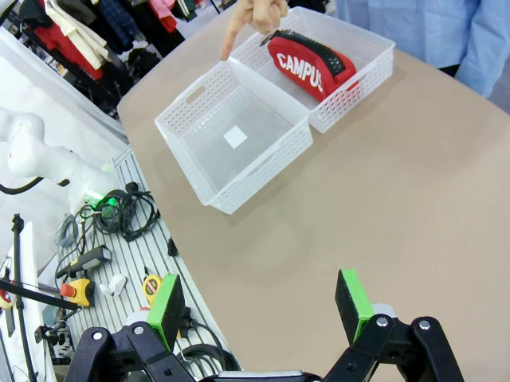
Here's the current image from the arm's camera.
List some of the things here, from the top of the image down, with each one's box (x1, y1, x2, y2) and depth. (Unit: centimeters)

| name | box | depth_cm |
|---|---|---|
| cream garment | [44, 0, 108, 69] | 131.7 |
| white plastic basket | [232, 7, 394, 133] | 47.7 |
| red garment | [33, 23, 103, 80] | 121.2 |
| red pencil case | [262, 30, 356, 102] | 45.1 |
| white plastic basket | [155, 59, 312, 214] | 58.2 |
| black cable coil | [78, 183, 160, 242] | 83.1 |
| yellow tape measure | [143, 275, 162, 306] | 63.5 |

